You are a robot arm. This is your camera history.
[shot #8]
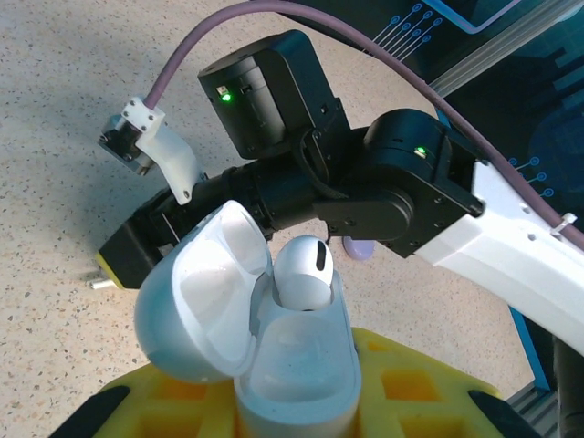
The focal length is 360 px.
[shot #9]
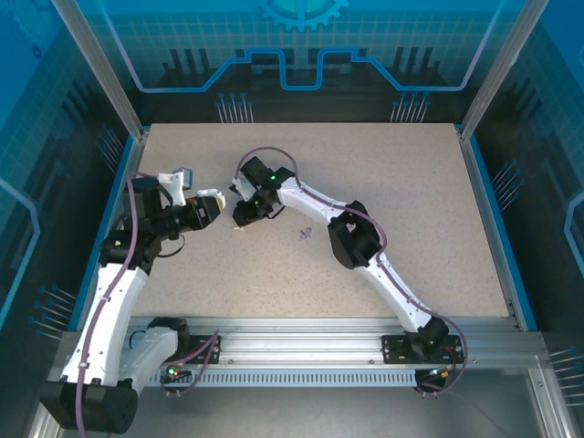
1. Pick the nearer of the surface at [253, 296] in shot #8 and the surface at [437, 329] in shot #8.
The surface at [253, 296] in shot #8.
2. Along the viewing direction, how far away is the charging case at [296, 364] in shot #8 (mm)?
64mm.
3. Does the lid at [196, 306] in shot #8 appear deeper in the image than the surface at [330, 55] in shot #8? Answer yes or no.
No.
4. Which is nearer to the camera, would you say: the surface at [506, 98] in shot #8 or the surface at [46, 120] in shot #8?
The surface at [46, 120] in shot #8.
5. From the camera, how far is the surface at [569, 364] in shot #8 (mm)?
281mm.
